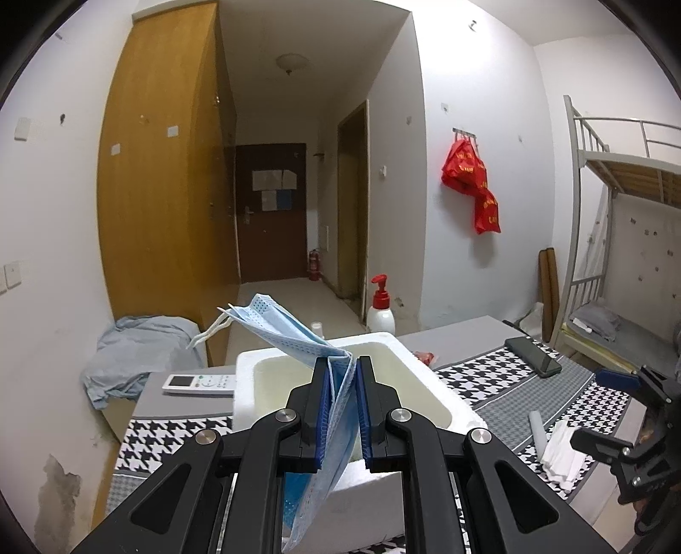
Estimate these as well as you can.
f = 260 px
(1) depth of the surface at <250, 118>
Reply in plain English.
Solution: 3.01 m from the camera.
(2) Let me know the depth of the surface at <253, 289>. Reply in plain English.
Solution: Estimated at 3.46 m.
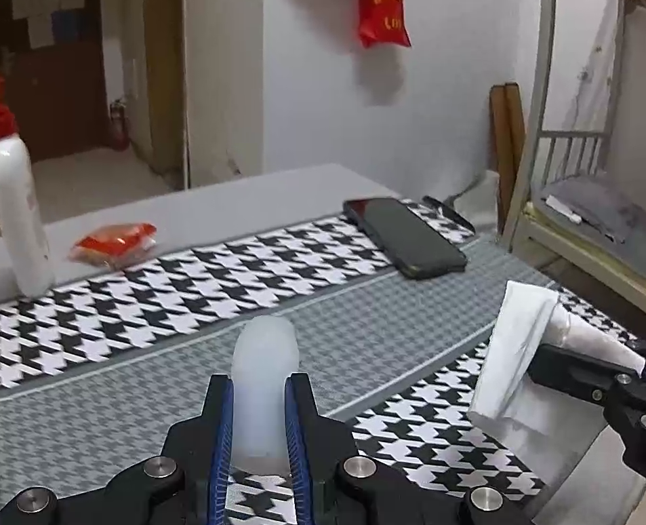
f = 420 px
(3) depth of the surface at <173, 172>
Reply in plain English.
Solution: 2.73 m from the camera.
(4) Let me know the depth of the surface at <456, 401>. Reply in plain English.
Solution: Estimated at 0.27 m.
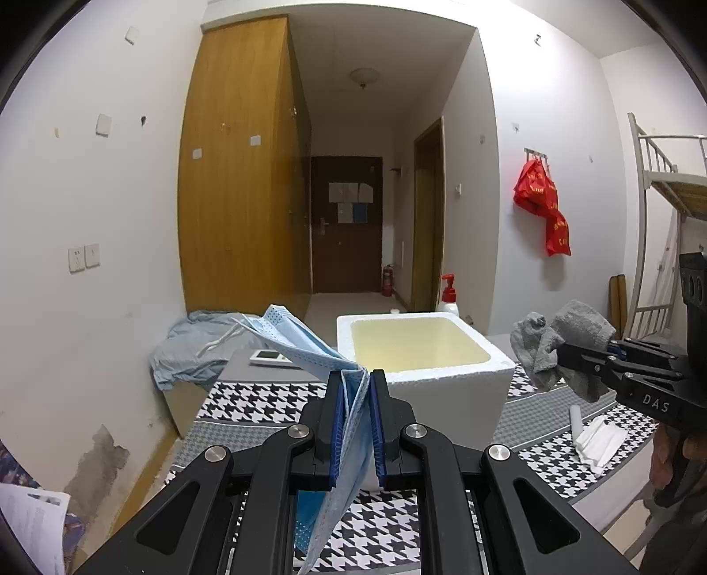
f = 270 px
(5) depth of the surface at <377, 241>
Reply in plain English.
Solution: 3.96 m from the camera.
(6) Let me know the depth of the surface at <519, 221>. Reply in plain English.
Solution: Estimated at 1.35 m.
